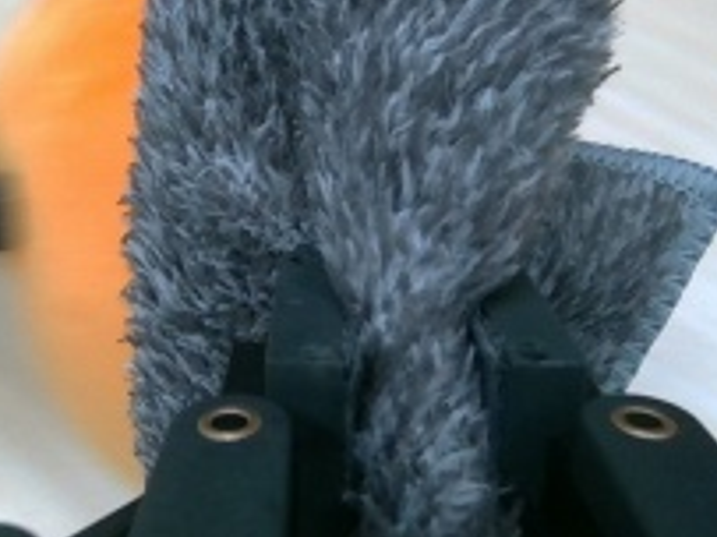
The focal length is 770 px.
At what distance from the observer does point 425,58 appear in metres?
0.082

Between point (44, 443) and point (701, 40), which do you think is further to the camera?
point (701, 40)

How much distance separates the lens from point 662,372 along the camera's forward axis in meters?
0.231

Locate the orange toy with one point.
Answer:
(65, 181)

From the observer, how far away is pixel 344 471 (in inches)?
3.18

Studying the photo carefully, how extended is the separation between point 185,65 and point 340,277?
0.102 ft

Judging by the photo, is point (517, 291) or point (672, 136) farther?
point (672, 136)

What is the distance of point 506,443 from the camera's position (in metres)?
0.079

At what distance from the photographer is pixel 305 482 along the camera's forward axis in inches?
3.16

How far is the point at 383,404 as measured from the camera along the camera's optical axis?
0.083m

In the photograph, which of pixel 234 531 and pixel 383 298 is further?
pixel 383 298

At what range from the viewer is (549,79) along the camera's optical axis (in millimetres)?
83

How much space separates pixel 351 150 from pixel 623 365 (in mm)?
73

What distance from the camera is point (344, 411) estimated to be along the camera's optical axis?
0.258ft

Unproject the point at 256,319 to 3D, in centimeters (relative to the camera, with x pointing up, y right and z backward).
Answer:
(-0.7, -1.3, -9.8)

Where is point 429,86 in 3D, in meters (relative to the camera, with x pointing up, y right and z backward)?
(0.020, 0.007, -0.082)

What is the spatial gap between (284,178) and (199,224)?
12 mm

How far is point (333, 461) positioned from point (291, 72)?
0.044 metres
